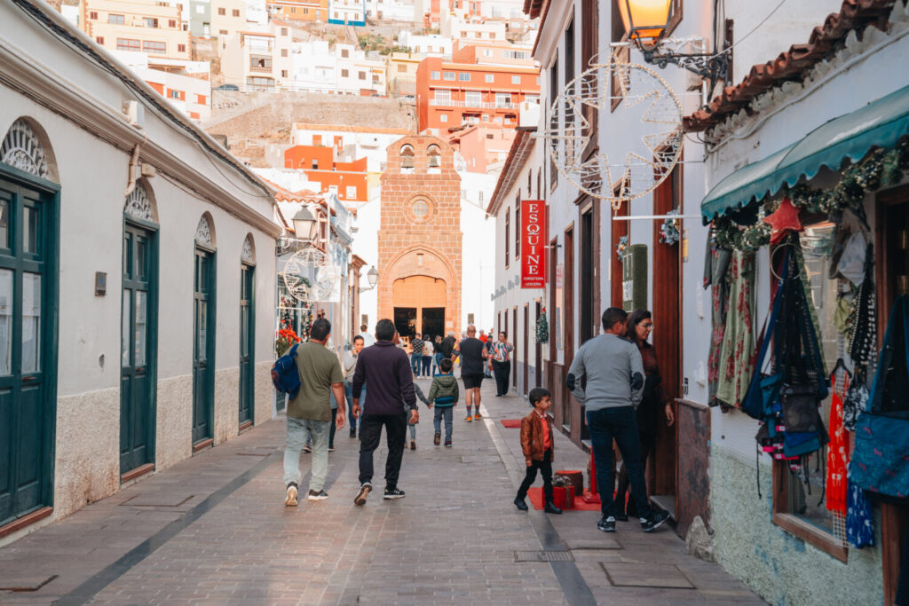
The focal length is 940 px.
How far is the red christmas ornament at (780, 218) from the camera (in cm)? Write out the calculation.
Endpoints: (786, 198), (772, 244)
True size ≈ 26.5 cm
Size in the image = √((786 − 772)² + (244 − 198)²) = 48 px
Depth = focal length × true size / size in the image = 940 × 26.5 / 48 = 519.0 cm
